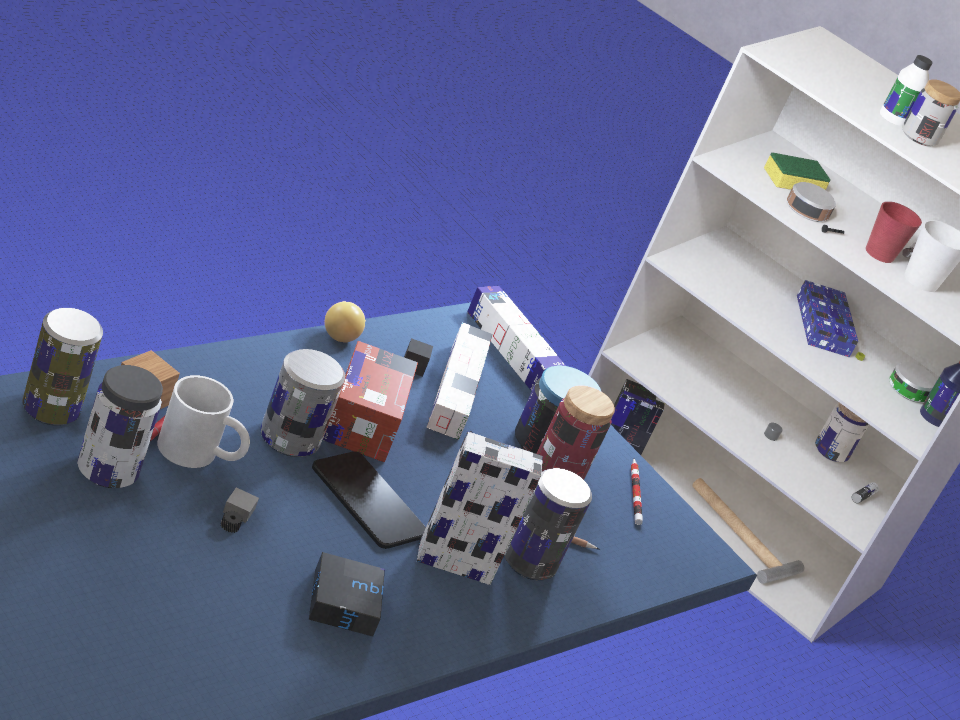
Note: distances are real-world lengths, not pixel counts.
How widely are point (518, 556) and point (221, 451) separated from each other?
0.360 metres

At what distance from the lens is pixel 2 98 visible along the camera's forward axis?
13.586 ft

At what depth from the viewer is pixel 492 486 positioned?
6.728 ft

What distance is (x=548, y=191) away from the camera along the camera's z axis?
4665mm

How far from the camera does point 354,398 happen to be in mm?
2209

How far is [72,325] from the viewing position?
2.046m

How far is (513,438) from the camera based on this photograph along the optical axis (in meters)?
2.374

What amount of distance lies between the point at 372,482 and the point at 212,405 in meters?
0.209

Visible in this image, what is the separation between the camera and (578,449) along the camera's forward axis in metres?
2.253

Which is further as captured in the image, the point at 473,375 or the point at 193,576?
the point at 473,375

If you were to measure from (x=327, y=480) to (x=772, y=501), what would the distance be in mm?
1897

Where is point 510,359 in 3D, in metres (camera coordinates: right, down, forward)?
(0.041, -0.001, 2.505)

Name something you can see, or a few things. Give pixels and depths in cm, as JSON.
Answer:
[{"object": "box", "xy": [371, 401], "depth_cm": 221.6}, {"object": "jar", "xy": [120, 426], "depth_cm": 198.6}]

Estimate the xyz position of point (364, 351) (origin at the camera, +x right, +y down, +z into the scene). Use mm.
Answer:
(-142, -10, 2294)

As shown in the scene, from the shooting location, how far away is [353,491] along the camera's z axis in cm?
216.7

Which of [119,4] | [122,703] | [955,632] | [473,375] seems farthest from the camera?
[119,4]

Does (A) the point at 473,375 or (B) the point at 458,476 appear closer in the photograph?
(B) the point at 458,476

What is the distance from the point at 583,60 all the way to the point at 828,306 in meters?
2.004
